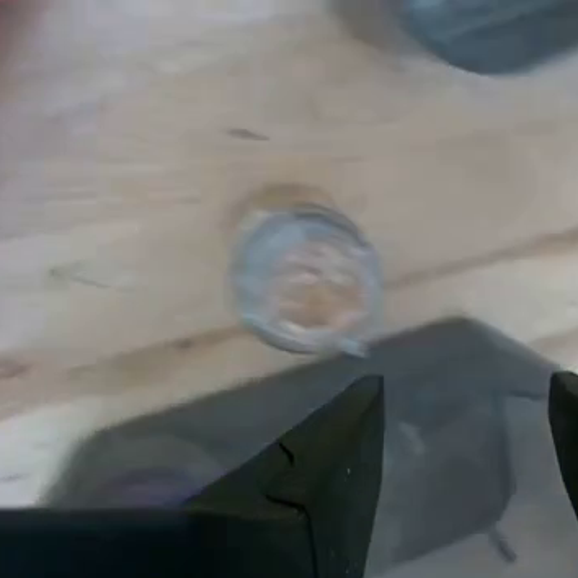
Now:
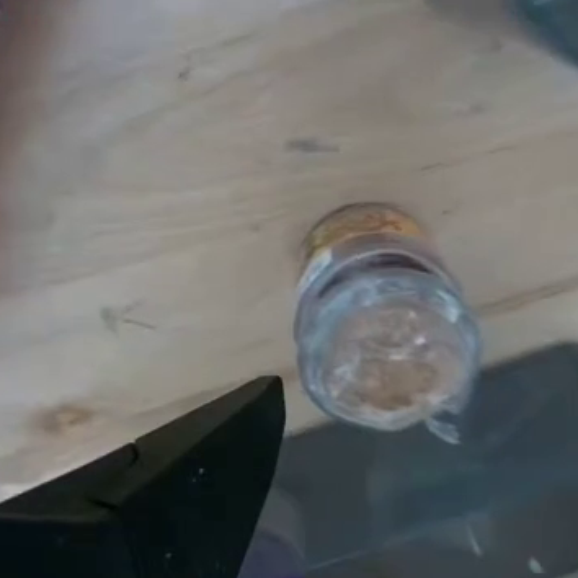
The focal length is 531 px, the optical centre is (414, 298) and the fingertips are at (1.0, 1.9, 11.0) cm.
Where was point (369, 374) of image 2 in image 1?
[296, 298]
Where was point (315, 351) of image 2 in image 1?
[252, 286]
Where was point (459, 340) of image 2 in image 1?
[365, 276]
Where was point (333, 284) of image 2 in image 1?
[268, 230]
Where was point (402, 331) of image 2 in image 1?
[323, 261]
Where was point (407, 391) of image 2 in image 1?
[324, 312]
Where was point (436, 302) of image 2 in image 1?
[348, 242]
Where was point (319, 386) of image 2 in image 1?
[256, 313]
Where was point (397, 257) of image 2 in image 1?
[318, 213]
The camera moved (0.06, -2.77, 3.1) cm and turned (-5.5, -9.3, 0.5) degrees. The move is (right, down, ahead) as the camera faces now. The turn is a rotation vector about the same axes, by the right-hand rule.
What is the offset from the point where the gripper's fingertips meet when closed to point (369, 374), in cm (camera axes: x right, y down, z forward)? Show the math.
In image 1: (296, 298)
Lens distortion: small
Corrected for the turn = (296, 298) rotated by (5.5, 9.3, -0.5) degrees = (384, 248)
Disparity in y = 248 - 374 = -126 px
Pixels from centre = 248 - 298 = -50 px
Depth = (focal length × move down - pixels from centre × move ahead) / disparity = (531 × (-2.77) - (-50) × 3.1) / (-126) = (-1470.87 - (-155)) / (-126) = -1315.87 / (-126) = 10.4 cm
Right of the camera = (x - centre x) × depth / focal length = (369 - 414) × 10.4 / 531 = -0.9 cm
Down from the camera = (y - centre y) × depth / focal length = (374 - 298) × 10.4 / 531 = 1.5 cm
Offset = (right, down, depth) - fingertips = (-0.9, 1.5, 10.4) - (1.0, 1.9, 11.0) = (-1.9, -0.4, -0.6) cm
Between the fingers? yes
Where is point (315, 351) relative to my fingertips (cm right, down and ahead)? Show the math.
In image 1: (252, 286)
Lens distortion: small
Corrected for the turn = (252, 286) rotated by (5.5, 9.3, -0.5) degrees = (342, 237)
Disparity in y = 237 - 351 = -114 px
Pixels from centre = 237 - 298 = -61 px
Depth = (focal length × move down - pixels from centre × move ahead) / disparity = (531 × (-2.77) - (-61) × 3.1) / (-114) = (-1470.87 - (-189.1)) / (-114) = -1281.77 / (-114) = 11.2 cm
Right of the camera = (x - centre x) × depth / focal length = (315 - 414) × 11.2 / 531 = -2.1 cm
Down from the camera = (y - centre y) × depth / focal length = (351 - 298) × 11.2 / 531 = 1.1 cm
Offset = (right, down, depth) - fingertips = (-2.1, 1.1, 11.2) - (1.0, 1.9, 11.0) = (-3.1, -0.8, 0.2) cm
Between the fingers? maybe
